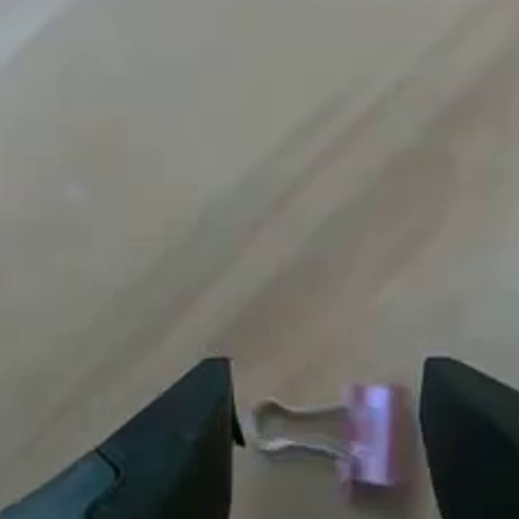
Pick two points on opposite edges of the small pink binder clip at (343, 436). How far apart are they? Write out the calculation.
True size ≈ 2.4 cm
Opposite edges: (255, 436), (399, 436)
Size in pixels = 399 − 255 = 144 px
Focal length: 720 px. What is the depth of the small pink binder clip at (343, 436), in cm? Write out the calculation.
Depth = focal length × true size / size in pixels = 720 × 2.4 / 144 = 12.0 cm
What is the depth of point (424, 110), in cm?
12.9
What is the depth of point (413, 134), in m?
0.13
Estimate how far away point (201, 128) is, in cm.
12.9
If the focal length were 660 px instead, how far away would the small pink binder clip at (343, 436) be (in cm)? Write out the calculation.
Depth = focal length × true size / size in pixels = 660 × 2.4 / 144 = 11.0 cm
